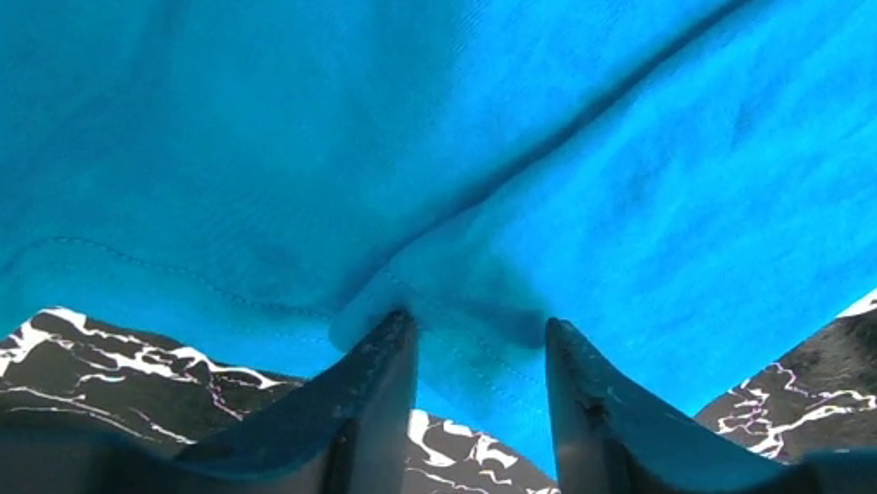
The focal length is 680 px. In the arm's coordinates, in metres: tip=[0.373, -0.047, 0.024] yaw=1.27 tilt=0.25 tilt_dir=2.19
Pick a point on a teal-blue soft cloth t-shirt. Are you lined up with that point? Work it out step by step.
Teal-blue soft cloth t-shirt: at (656, 87)
Going straight down, the gripper lands at: (481, 318)
Gap right in the image ≈ 0.033 m
Gap up in the image ≈ 0.054 m
Image right, in the arm's axes = (cos(yaw), sin(yaw)) = (cos(1.27), sin(1.27)) = (0.296, 0.955)
Image up, in the arm's axes = (-sin(yaw), cos(yaw)) = (-0.955, 0.296)
Move = gap right × image right + gap up × image up = 0.033 × (0.296, 0.955) + 0.054 × (-0.955, 0.296) = (-0.042, 0.047) m
Target = tip + move = (0.373, -0.047) + (-0.042, 0.047) = (0.331, 0.000) m
Length of the move = √((-0.042)² + 0.047²) = 0.063 m
Lined up (within 0.02 m)? 0.063 ≥ 0.02, so no
